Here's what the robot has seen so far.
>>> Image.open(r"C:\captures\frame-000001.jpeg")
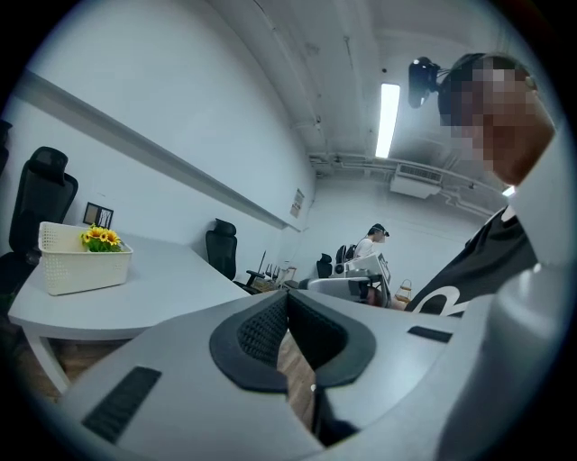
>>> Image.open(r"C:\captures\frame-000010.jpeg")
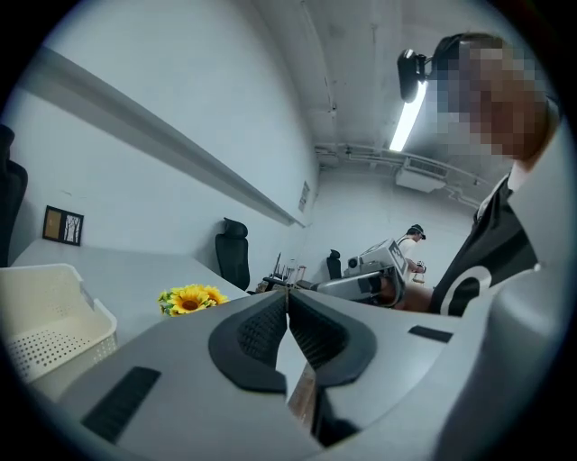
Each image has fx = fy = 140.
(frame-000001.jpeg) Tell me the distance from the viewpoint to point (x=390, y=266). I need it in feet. 7 feet or so.
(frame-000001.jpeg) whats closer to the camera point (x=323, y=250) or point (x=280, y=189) Point (x=280, y=189), it seems.
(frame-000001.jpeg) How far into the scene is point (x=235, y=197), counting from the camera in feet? 5 feet, roughly.
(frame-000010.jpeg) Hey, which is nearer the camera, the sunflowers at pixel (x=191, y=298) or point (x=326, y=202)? the sunflowers at pixel (x=191, y=298)
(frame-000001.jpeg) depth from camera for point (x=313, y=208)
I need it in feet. Point (x=313, y=208) sits about 10 feet away.
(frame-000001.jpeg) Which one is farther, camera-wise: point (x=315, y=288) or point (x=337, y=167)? Point (x=337, y=167), it's more distant.
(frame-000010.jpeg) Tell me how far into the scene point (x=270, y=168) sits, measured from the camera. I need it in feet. Its depth is about 4 feet.
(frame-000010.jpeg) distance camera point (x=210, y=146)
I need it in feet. The camera is 2 feet from point (x=210, y=146).
